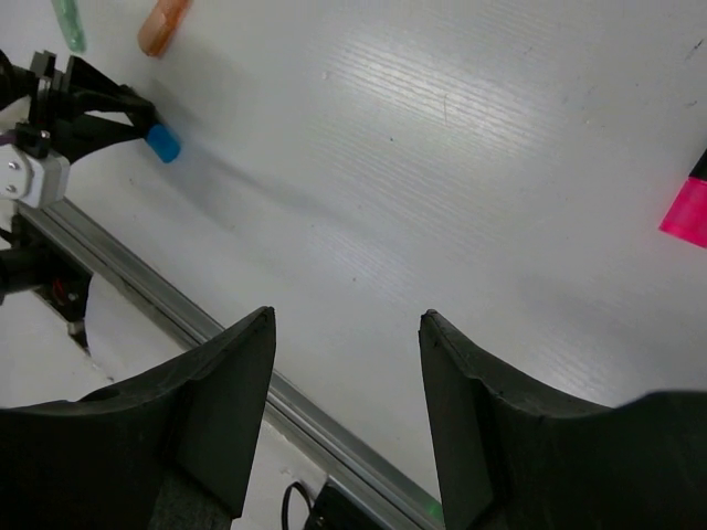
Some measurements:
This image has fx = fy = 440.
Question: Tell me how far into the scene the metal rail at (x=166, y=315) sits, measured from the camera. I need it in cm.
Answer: About 52.2 cm.

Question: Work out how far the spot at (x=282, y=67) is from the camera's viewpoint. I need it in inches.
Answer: About 14.5 in.

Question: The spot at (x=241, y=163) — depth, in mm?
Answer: About 412 mm.

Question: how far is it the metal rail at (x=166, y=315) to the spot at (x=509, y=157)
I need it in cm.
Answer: About 43.0 cm.

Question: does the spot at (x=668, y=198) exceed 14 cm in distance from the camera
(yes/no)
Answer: Yes.

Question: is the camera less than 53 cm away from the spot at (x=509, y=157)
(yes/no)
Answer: Yes.

